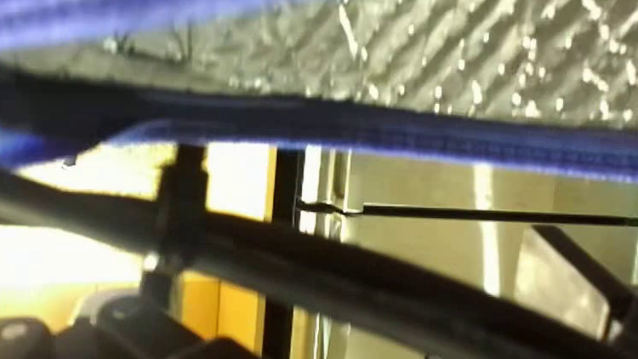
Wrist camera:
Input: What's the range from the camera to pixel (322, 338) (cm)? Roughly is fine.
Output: About 120 centimetres
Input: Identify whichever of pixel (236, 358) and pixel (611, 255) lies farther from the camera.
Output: Pixel (611, 255)
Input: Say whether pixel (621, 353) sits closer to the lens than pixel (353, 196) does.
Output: Yep
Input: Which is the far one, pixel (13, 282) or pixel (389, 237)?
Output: Pixel (13, 282)
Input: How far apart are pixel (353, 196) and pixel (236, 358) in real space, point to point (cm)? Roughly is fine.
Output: About 103 centimetres
